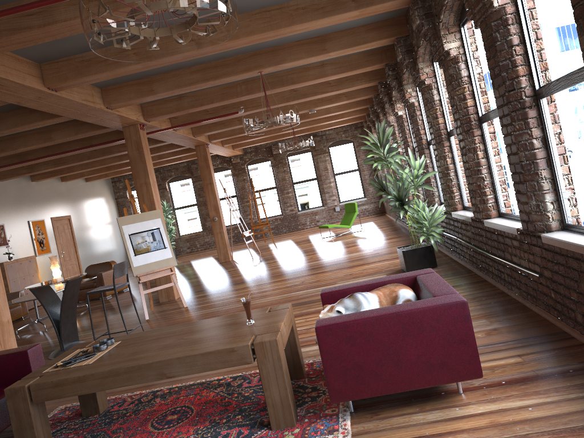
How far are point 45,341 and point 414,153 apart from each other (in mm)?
6959

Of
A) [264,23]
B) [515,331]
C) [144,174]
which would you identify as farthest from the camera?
[144,174]

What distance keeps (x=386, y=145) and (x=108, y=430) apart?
4556 mm

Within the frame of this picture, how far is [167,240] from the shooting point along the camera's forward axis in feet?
26.2

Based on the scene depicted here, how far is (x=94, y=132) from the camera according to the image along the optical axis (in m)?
8.75

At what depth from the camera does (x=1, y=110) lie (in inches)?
284

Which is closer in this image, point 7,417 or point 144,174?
point 7,417

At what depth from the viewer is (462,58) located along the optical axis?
16.9 feet

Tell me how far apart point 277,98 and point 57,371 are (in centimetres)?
735

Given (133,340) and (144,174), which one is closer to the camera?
(133,340)

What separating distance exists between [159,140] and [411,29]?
20.3ft

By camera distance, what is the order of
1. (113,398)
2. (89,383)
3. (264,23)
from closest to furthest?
(89,383)
(113,398)
(264,23)

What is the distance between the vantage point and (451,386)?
10.2 feet

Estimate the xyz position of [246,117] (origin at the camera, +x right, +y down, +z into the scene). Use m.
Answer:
(-0.61, -1.06, 6.84)

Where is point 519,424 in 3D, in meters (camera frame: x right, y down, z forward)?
(1.14, 1.14, 2.52)

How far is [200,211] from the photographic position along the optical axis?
1807cm

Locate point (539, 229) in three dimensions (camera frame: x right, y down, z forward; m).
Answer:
(1.86, 0.26, 3.81)

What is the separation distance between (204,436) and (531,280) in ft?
9.27

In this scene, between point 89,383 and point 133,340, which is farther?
point 133,340

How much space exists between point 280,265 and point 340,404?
7064mm

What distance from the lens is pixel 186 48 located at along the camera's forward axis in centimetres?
307

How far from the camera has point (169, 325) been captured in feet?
22.0

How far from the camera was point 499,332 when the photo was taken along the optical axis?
3843 mm
